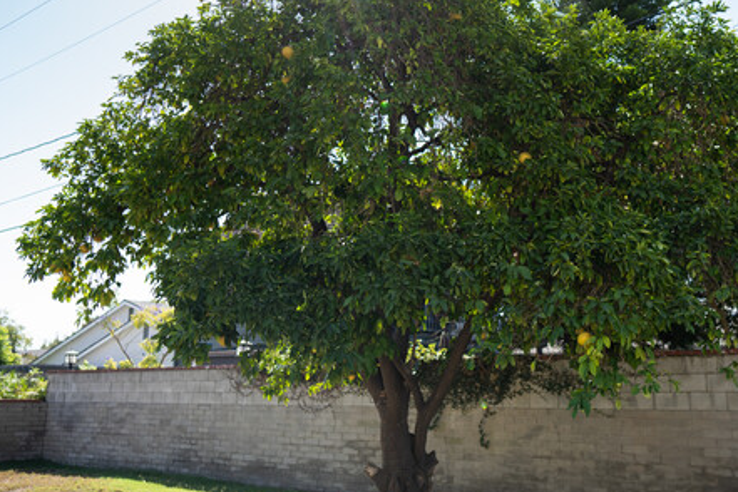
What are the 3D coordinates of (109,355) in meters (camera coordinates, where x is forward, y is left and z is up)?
(33.29, 12.52, -5.35)

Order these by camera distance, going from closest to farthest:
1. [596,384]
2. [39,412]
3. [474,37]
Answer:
[596,384] < [474,37] < [39,412]

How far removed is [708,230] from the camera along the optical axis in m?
5.25

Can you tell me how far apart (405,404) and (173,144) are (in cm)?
348

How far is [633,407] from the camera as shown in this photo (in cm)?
784

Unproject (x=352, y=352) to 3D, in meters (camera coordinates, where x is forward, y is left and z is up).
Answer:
(5.26, 0.13, -0.85)

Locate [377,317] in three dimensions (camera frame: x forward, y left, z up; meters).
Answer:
(5.40, -0.07, -0.58)

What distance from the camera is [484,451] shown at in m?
9.22

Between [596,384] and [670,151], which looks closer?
[596,384]

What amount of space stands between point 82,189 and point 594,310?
519 centimetres

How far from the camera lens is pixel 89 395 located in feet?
52.3

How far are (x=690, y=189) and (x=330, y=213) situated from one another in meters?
3.35

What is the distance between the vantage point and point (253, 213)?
5.79 m

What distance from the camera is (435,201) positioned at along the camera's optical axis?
6009 millimetres

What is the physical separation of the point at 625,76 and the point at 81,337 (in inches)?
1344

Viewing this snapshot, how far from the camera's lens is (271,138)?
6.33m

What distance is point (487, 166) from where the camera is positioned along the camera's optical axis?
5.83 m

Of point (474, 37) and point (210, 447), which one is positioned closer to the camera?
point (474, 37)

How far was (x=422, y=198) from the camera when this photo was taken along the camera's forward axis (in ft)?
19.6

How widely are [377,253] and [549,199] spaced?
1572 millimetres

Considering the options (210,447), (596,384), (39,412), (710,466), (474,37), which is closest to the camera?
(596,384)

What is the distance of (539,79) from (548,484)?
542 cm

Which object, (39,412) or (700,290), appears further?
(39,412)
